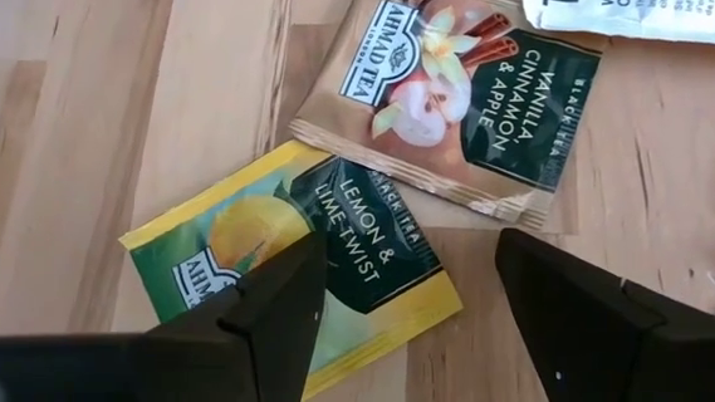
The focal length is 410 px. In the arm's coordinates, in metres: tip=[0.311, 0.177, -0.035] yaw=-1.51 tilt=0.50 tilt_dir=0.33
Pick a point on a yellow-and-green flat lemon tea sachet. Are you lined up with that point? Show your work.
Yellow-and-green flat lemon tea sachet: at (358, 261)
Spot straight below the gripper: (422, 246)
Gap right in the picture ≈ -0.015 m
Gap up in the picture ≈ -0.003 m
Picture right, in the arm's axes = (cos(yaw), sin(yaw)) = (cos(-1.51), sin(-1.51)) = (0.061, -0.998)
Picture up, in the arm's axes = (-sin(yaw), cos(yaw)) = (0.998, 0.061)
Move = gap right · picture right + gap up · picture up = -0.015 · (0.061, -0.998) + (-0.003) · (0.998, 0.061) = (-0.004, 0.015) m
Target = tip + move = (0.311, 0.177) + (-0.004, 0.015) = (0.307, 0.192) m
Distance to move = √((-0.004)² + 0.015²) = 0.016 m
Lined up (within 0.02 m)? 0.016 < 0.02, so yes
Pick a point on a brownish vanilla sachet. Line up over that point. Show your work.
Brownish vanilla sachet: at (458, 89)
Spot straight below the gripper: (422, 246)
Gap right in the picture ≈ 0.009 m
Gap up in the picture ≈ 0.040 m
Picture right, in the arm's axes = (cos(yaw), sin(yaw)) = (cos(-1.51), sin(-1.51)) = (0.061, -0.998)
Picture up, in the arm's axes = (-sin(yaw), cos(yaw)) = (0.998, 0.061)
Move = gap right · picture right + gap up · picture up = 0.009 · (0.061, -0.998) + 0.040 · (0.998, 0.061) = (0.040, -0.007) m
Target = tip + move = (0.311, 0.177) + (0.040, -0.007) = (0.351, 0.170) m
Distance to move = √(0.040² + (-0.007)²) = 0.041 m
Lined up to begin with (within 0.02 m)? 0.041 ≥ 0.02, so no
